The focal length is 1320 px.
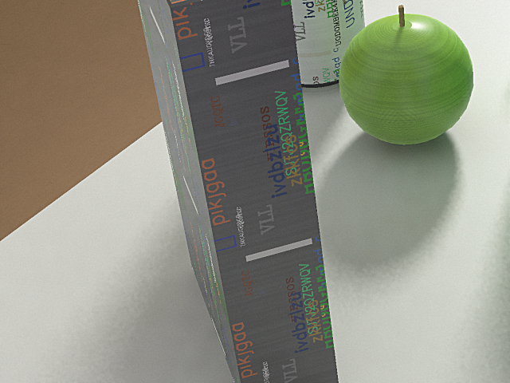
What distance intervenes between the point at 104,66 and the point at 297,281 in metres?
1.751

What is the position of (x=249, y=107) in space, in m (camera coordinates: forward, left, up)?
(0.427, 0.002, 0.027)

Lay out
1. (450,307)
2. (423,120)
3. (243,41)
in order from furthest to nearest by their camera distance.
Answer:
(423,120) > (450,307) > (243,41)

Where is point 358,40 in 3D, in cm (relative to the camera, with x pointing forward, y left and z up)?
(61.7, -4.8, 7.1)

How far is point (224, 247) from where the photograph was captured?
457 millimetres

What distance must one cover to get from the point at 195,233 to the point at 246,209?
0.072 meters

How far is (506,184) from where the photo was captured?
0.602 metres

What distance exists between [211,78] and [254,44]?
0.017 metres

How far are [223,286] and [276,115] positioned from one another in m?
0.071

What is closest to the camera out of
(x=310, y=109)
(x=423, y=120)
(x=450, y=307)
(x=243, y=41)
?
(x=243, y=41)

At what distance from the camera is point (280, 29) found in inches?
16.27

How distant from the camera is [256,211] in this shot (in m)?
0.451

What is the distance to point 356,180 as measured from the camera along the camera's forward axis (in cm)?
61.8

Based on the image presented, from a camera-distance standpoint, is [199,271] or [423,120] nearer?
[199,271]

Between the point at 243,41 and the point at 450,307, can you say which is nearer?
the point at 243,41

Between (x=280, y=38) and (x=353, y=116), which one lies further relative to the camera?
(x=353, y=116)

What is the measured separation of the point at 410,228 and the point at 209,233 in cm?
15.1

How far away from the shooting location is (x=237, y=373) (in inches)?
19.67

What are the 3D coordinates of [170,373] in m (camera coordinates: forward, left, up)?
(0.533, 0.034, -0.073)

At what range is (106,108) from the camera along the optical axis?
2085 millimetres

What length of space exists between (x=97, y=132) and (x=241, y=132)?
1.622 metres

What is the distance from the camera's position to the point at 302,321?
486mm

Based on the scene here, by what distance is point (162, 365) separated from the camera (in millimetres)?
537
